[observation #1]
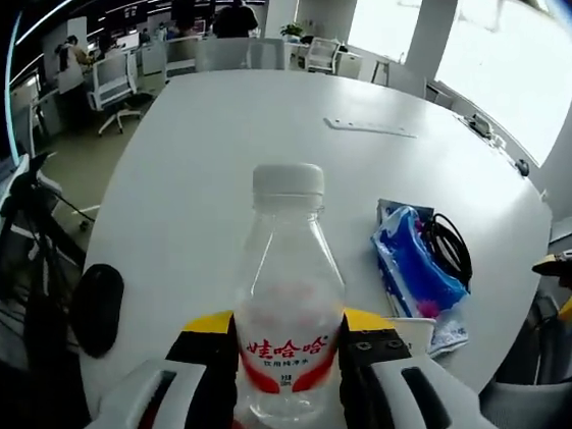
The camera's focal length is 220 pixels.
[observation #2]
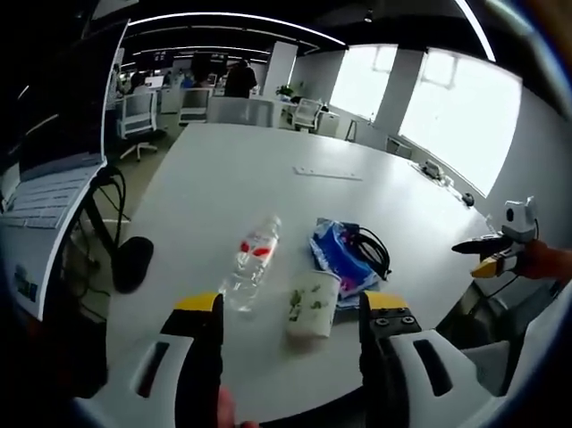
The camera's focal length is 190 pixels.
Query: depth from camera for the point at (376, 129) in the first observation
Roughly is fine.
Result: 19 in
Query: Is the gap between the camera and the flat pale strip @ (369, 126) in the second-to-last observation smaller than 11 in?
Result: No
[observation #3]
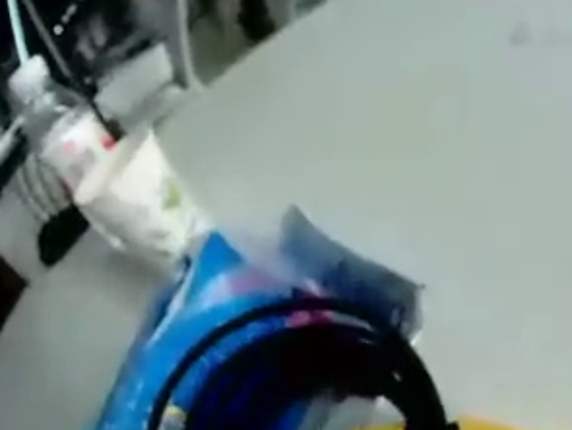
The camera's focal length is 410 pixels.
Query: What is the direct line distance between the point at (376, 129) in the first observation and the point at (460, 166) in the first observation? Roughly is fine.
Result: 12 in
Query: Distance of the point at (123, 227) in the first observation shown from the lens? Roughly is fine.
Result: 9 in
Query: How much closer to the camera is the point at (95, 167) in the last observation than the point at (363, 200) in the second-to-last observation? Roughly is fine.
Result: 12 in
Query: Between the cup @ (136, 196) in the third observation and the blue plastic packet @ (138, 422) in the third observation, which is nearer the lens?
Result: The blue plastic packet
